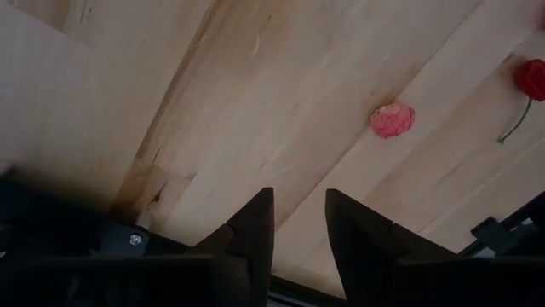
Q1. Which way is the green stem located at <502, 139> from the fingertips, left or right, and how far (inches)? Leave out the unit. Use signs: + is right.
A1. +7.1

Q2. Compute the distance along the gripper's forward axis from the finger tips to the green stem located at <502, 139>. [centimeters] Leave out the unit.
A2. 12.4

